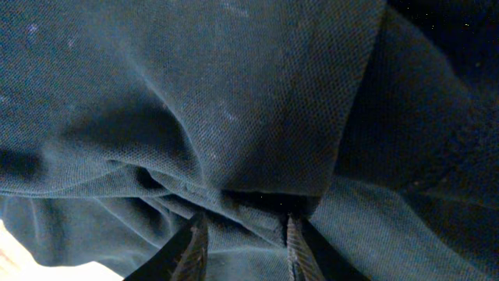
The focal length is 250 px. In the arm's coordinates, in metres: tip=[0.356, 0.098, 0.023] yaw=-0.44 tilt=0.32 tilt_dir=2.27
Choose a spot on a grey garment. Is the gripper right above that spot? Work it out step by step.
Grey garment: pixel (235, 109)
Where the gripper would land: (251, 223)
Error right in the image ≈ -0.003 m
Error up in the image ≈ 0.047 m
Image right, in the arm's axes = (cos(yaw), sin(yaw)) = (cos(-0.44), sin(-0.44)) = (0.905, -0.426)
Image up, in the arm's axes = (-sin(yaw), cos(yaw)) = (0.426, 0.905)
Move = error right · image right + error up · image up = -0.003 · (0.905, -0.426) + 0.047 · (0.426, 0.905) = (0.017, 0.044) m
New position = tip + move = (0.356, 0.098) + (0.017, 0.044) = (0.373, 0.142) m
Length of the move = √(0.017² + 0.044²) = 0.047 m
Lined up (within 0.02 m)? 0.047 ≥ 0.02, so no
